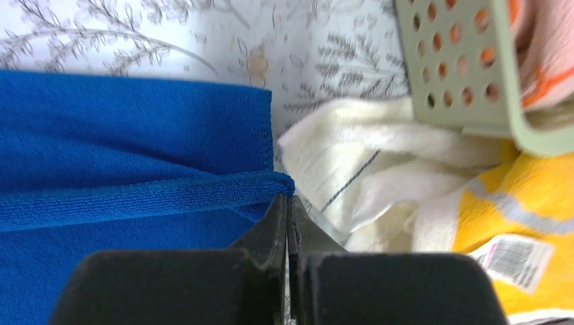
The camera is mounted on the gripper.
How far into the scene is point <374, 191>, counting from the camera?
Approximately 17 cm.
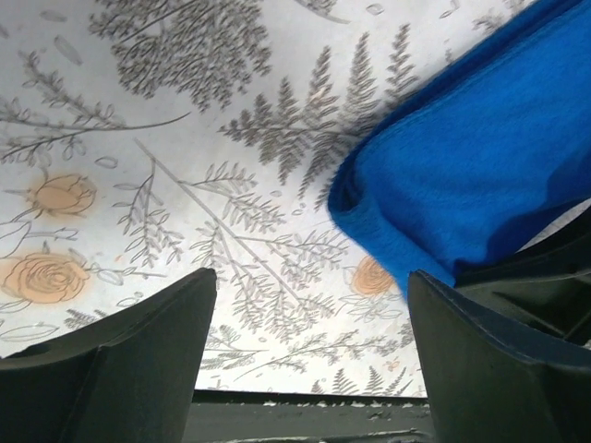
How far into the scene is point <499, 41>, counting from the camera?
Approximately 18 cm.
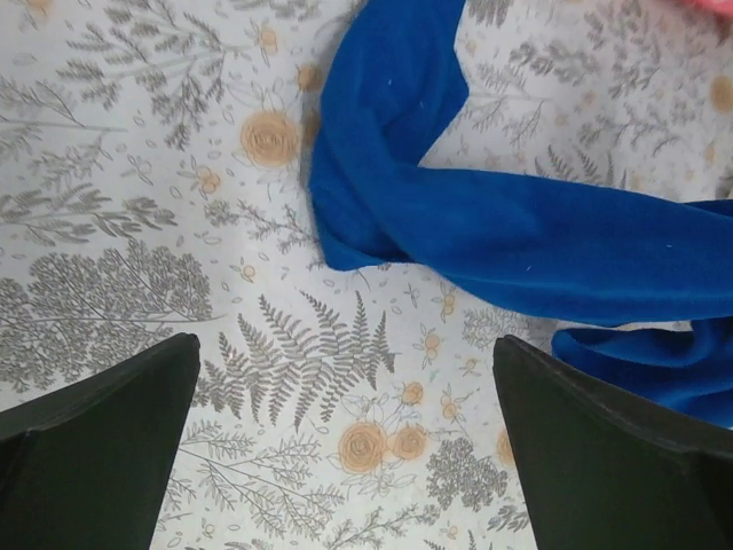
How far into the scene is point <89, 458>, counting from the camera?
Approximately 9 cm.
